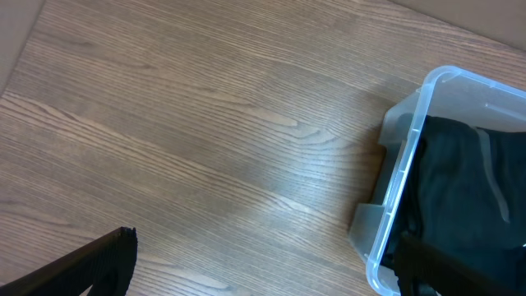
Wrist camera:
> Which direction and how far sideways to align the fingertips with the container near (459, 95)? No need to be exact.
25 cm to the right.
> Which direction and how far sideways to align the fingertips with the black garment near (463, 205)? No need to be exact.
24 cm to the right.
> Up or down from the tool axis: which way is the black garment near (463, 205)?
Down.
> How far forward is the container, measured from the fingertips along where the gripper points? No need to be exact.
27 cm.
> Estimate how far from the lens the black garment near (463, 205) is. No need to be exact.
32 cm.
